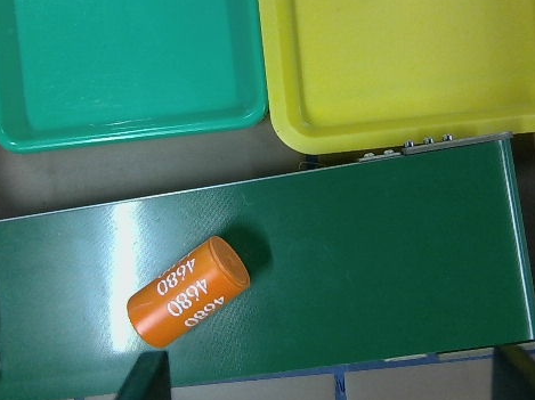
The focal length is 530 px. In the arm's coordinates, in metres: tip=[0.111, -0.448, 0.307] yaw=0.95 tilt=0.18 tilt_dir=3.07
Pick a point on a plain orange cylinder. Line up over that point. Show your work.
Plain orange cylinder: at (209, 277)
Where the gripper would land: (336, 257)
Error right in the image ≈ -0.090 m
Error up in the image ≈ -0.009 m
Image right, in the arm's axes = (cos(yaw), sin(yaw)) = (cos(0.95), sin(0.95)) = (0.582, 0.813)
Image up, in the arm's axes = (-sin(yaw), cos(yaw)) = (-0.813, 0.582)
Move = error right × image right + error up × image up = -0.090 × (0.582, 0.813) + (-0.009) × (-0.813, 0.582) = (-0.045, -0.078) m
Target = tip + move = (0.111, -0.448) + (-0.045, -0.078) = (0.066, -0.526) m
Length of the move = √((-0.045)² + (-0.078)²) = 0.090 m
Lined up before moving (within 0.02 m)? 0.090 ≥ 0.02, so no
